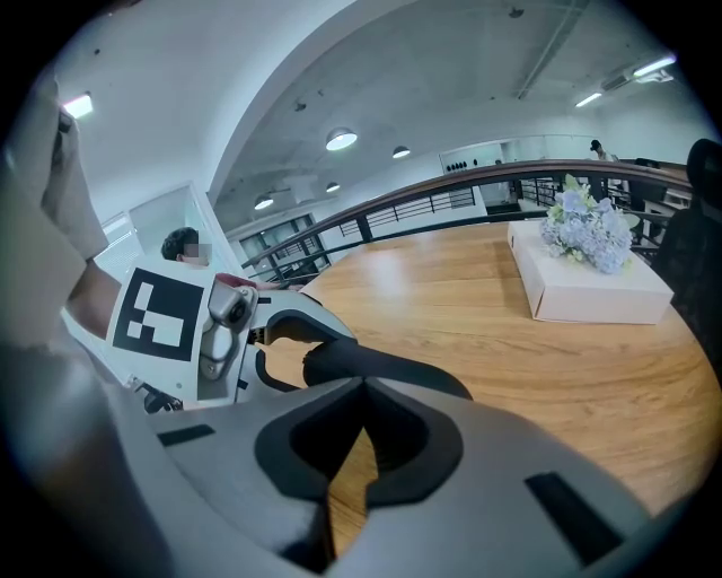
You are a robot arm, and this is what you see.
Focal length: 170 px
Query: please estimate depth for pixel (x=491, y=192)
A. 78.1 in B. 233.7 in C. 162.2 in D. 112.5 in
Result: C.
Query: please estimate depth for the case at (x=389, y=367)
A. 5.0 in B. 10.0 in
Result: A.
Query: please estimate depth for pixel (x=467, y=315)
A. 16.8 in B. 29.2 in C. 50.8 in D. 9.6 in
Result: D.
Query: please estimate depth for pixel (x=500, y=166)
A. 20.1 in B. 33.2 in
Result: A.
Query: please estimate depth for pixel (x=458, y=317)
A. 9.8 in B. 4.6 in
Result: A.
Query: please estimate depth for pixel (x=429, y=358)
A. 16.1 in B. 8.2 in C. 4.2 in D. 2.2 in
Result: B.
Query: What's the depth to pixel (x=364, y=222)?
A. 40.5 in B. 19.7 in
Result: A.
